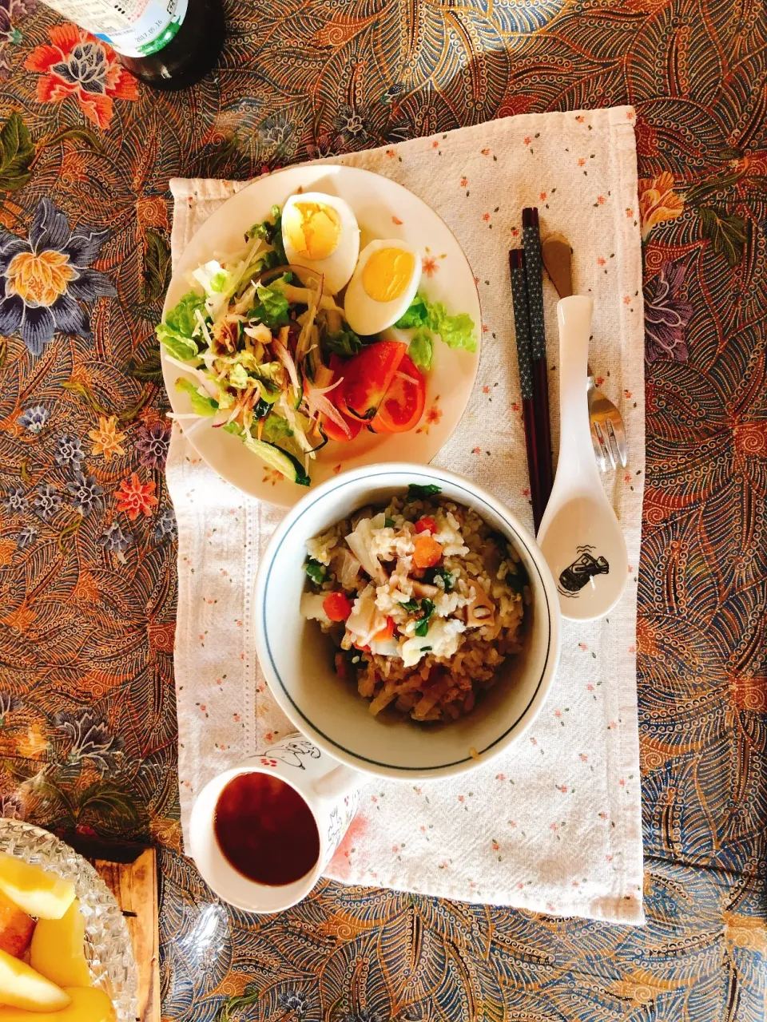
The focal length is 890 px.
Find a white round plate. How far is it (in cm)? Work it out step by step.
Location: (375, 223)
Edge pixels: (299, 499), (363, 171)
Apparent span = sqrt((363 - 299)^2 + (499 - 171)^2) = 334 px
Physical span ≈ 18.7 cm
Depth = focal length * physical span / apparent span = 890 * 18.7 / 334 = 49.8 cm
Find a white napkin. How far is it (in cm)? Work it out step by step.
Location: (591, 701)
Edge pixels: (438, 891), (505, 119)
Apparent span = sqrt((505 - 438)^2 + (891 - 119)^2) = 775 px
Physical span ≈ 46.0 cm
Depth = focal length * physical span / apparent span = 890 * 46.0 / 775 = 52.8 cm
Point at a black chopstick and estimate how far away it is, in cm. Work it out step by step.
Location: (538, 347)
Edge pixels: (528, 207), (544, 507)
Apparent span = sqrt((544 - 528)^2 + (507 - 207)^2) = 300 px
Physical span ≈ 17.3 cm
Depth = focal length * physical span / apparent span = 890 * 17.3 / 300 = 51.3 cm
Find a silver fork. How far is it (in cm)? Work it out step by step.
Location: (596, 398)
Edge pixels: (551, 237), (614, 466)
Apparent span = sqrt((614 - 551)^2 + (466 - 237)^2) = 238 px
Physical span ≈ 13.6 cm
Depth = focal length * physical span / apparent span = 890 * 13.6 / 238 = 50.9 cm
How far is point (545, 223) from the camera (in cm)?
52.4
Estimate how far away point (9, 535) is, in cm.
59.9
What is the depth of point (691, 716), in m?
0.526
